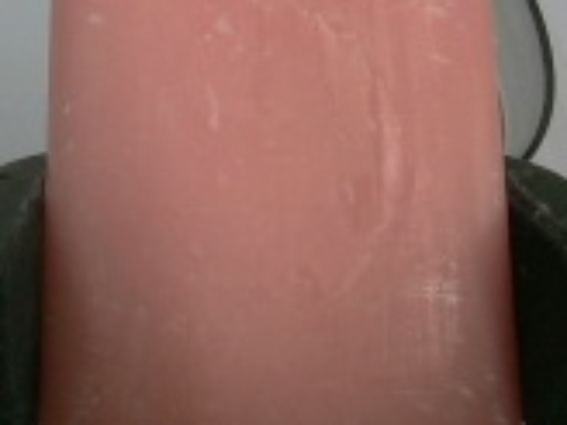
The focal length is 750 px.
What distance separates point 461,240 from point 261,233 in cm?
2.2

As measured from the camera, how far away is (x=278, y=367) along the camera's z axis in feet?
0.272

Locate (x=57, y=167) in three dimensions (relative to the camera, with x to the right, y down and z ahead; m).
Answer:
(-0.026, -0.005, 0.085)

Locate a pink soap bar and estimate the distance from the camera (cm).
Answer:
(278, 188), 8.5 cm

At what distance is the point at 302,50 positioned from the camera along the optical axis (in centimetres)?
8.6

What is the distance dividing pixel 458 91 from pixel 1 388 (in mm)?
58

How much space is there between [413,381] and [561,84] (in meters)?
0.189

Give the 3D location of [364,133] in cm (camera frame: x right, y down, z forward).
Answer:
(0.9, -0.9, 8.6)

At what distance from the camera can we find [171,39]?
8.5cm

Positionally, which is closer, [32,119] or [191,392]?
[191,392]

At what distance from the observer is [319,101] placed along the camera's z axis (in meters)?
0.086

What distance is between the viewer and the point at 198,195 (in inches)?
3.30

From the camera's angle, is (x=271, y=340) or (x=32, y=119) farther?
(x=32, y=119)

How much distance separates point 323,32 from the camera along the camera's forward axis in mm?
87

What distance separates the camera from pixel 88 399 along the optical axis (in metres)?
0.082

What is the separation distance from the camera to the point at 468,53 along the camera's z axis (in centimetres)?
8.8
